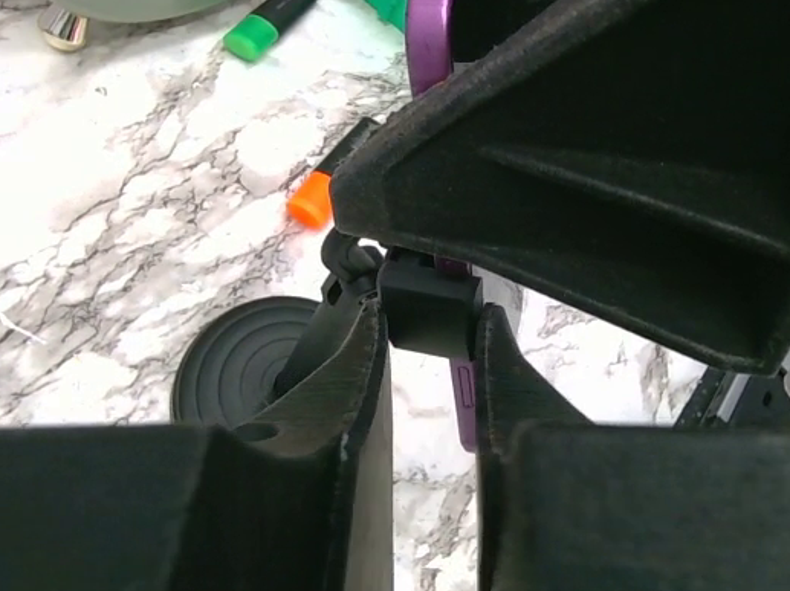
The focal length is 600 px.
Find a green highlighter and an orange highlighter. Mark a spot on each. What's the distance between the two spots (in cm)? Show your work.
Green highlighter: pixel (271, 20), depth ≈ 44.3 cm
Orange highlighter: pixel (307, 205), depth ≈ 37.4 cm
Gap across the image ≈ 14.9 cm
Depth gap = 44.3 − 37.4 = 6.9 cm
Total distance = √(gap across the image² + depth gap²) = √(14.9² + 6.9²) = 16.4 cm
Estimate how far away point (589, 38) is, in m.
0.074
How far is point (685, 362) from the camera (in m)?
0.470
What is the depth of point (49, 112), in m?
0.350
